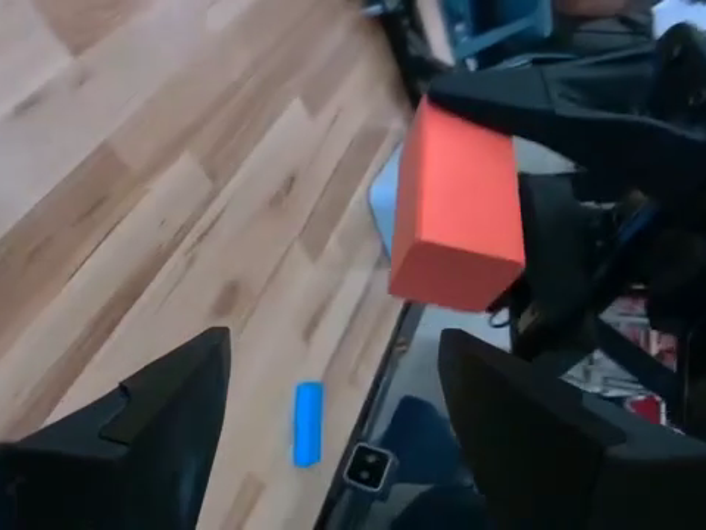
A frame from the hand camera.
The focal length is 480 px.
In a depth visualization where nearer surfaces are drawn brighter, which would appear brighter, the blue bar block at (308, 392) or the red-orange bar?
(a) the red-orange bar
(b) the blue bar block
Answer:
(a) the red-orange bar
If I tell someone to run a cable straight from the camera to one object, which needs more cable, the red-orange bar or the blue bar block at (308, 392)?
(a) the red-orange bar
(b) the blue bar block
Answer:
(b) the blue bar block
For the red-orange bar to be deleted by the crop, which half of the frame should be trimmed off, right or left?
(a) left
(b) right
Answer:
(b) right
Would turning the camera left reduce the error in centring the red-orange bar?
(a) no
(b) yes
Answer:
(a) no
